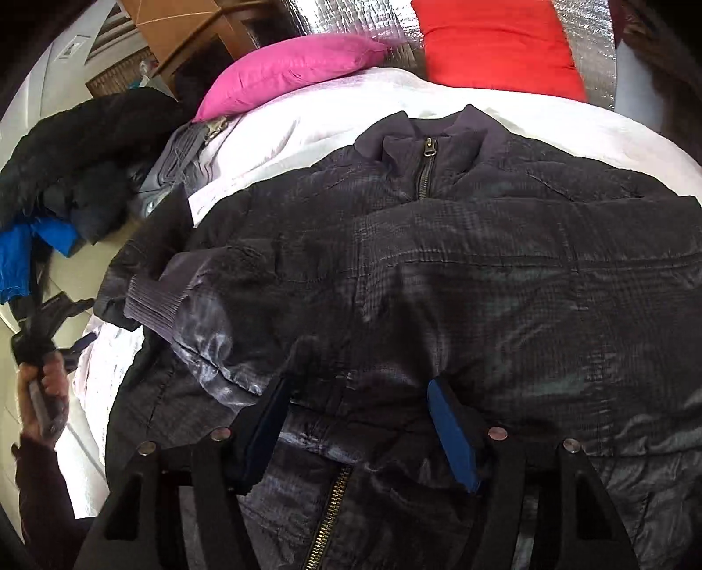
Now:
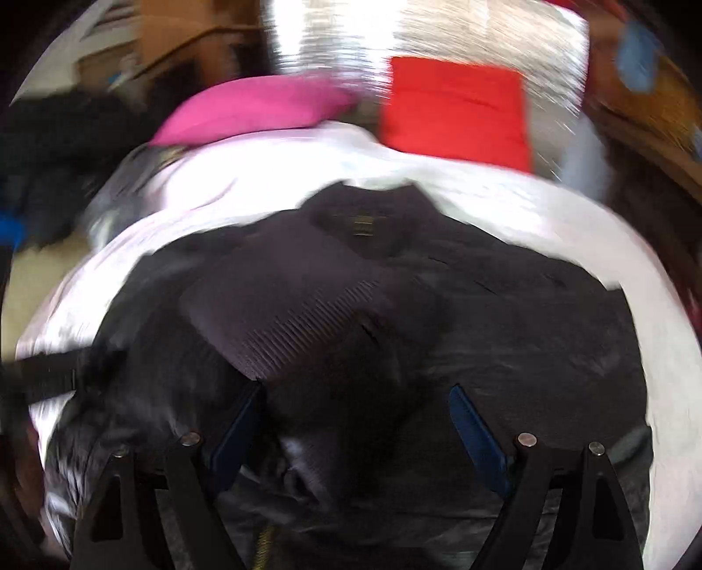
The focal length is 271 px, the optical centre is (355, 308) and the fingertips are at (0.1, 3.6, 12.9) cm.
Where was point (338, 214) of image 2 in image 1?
[402, 140]
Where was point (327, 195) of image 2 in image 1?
[385, 126]
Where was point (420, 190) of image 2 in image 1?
[478, 111]
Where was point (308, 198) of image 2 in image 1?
[367, 131]
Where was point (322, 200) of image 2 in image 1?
[382, 130]
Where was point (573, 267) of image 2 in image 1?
[646, 177]
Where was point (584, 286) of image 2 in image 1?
[660, 195]
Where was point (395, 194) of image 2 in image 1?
[455, 117]
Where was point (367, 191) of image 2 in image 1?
[424, 120]
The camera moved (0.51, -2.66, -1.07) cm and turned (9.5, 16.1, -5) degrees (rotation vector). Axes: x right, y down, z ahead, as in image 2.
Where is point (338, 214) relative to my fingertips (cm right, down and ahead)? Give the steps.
Same point in image 1: (402, 140)
Lens distortion: too large to triangulate
Estimated depth ≈ 26.4 cm
Right of the camera ≈ -1.8 cm
Down from the camera ≈ -9.6 cm
Offset = (right, down, depth) − fingertips = (-1.8, -9.6, 26.4) − (0.1, 3.6, 12.9) = (-1.9, -13.2, 13.5) cm
Between the fingers? no
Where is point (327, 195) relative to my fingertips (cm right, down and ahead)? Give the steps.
Same point in image 1: (385, 126)
Lens distortion: too large to triangulate
Estimated depth ≈ 29.0 cm
Right of the camera ≈ -3.2 cm
Down from the camera ≈ -12.9 cm
Offset = (right, down, depth) − fingertips = (-3.2, -12.9, 29.0) − (0.1, 3.6, 12.9) = (-3.3, -16.5, 16.1) cm
Between the fingers? no
